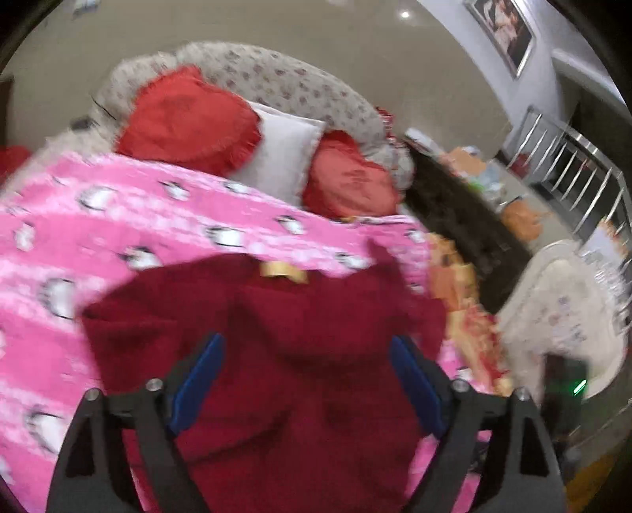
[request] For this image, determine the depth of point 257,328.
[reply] Roughly 21.9 cm
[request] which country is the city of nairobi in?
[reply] nairobi is in kenya.
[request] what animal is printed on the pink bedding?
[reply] penguins
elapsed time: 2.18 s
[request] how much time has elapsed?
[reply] 2.18 s
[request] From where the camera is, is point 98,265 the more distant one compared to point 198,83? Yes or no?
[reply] No
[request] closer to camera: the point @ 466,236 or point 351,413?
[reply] Point 351,413
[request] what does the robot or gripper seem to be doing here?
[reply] handling or folding a garment
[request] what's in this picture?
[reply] a wide-angle view of two black gripper jaws with blue pads over a dark red garment on a bed with a pink penguin-print cover, with red and white pillows behind it.
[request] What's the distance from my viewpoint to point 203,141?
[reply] Roughly 48.0 cm
